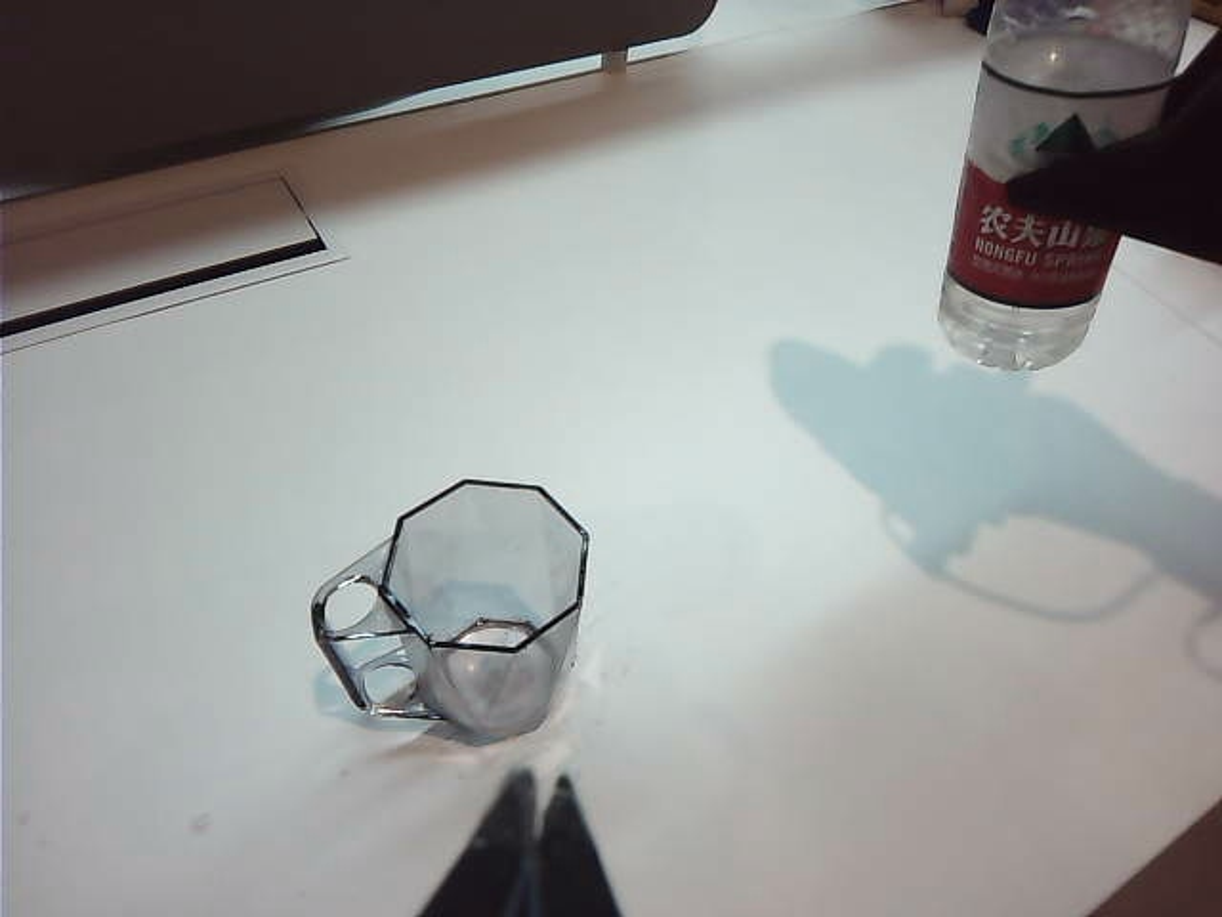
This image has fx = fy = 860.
Q: Write the position of the bottle relative to the camera as x, y, z, in centimetres, using the axes x right, y up, z backward.
A: [15.3, 9.3, -32.4]
Q: Locate the mug in 3D relative to the camera. Output x, y, z in centimetres, where the axes are x right, y up, z backward.
A: [-6.7, -6.9, -42.2]
